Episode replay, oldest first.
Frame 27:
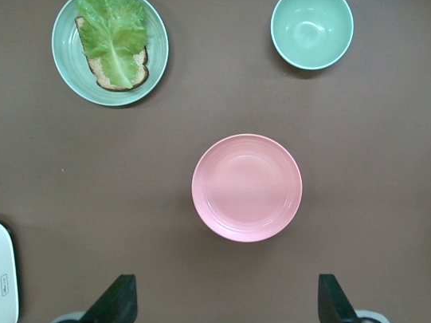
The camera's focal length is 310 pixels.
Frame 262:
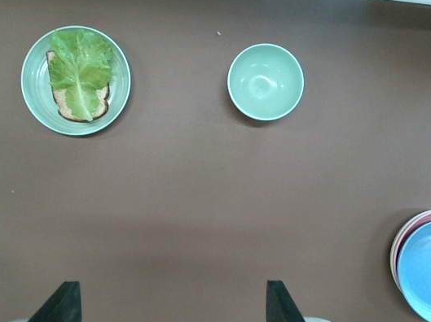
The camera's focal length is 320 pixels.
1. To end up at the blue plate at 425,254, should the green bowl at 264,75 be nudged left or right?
Right
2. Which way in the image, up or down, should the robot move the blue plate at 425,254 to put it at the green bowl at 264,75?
Up
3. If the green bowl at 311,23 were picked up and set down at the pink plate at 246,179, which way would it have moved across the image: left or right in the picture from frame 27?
Left
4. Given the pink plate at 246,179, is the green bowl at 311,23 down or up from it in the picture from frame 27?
Up
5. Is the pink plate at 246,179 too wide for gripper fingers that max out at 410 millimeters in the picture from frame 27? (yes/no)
No
